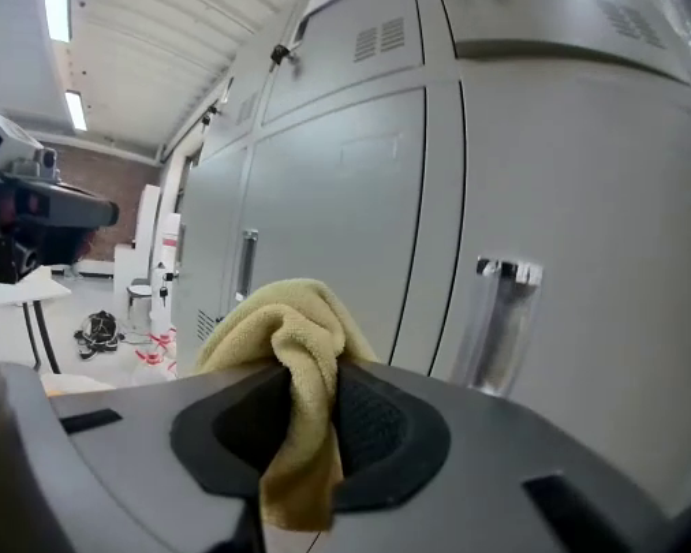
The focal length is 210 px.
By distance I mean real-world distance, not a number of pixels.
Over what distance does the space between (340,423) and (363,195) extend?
0.17 metres

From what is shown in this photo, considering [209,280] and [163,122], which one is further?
[163,122]

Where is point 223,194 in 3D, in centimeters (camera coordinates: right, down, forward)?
(-22.7, -15.2, 32.5)

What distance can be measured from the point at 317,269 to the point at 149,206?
166.34 inches

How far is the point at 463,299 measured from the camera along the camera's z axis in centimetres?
13.6

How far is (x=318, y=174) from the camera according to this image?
0.669 ft

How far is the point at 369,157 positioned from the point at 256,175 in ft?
0.63

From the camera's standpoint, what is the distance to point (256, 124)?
282 millimetres

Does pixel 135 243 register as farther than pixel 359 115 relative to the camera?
Yes

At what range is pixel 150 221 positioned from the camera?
8.487ft

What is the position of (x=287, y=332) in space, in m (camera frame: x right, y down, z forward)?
(-0.026, 0.026, 0.092)

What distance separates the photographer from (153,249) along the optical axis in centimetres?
274.7

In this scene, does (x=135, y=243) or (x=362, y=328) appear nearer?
(x=362, y=328)

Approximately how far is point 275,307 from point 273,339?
0.59 inches

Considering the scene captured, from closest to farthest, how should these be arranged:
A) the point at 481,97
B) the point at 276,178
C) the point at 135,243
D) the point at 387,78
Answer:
the point at 481,97 < the point at 387,78 < the point at 276,178 < the point at 135,243

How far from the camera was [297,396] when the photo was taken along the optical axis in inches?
3.51

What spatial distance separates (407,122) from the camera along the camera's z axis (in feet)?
0.49

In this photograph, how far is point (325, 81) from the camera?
0.20 meters

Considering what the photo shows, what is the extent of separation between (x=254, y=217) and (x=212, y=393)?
257 mm

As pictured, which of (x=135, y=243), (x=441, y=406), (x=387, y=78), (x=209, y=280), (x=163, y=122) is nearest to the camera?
(x=441, y=406)

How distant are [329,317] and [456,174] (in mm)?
135

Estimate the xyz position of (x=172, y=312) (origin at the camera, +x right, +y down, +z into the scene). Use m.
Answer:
(-0.459, 0.108, 0.442)

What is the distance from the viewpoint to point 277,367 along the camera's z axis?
89 millimetres
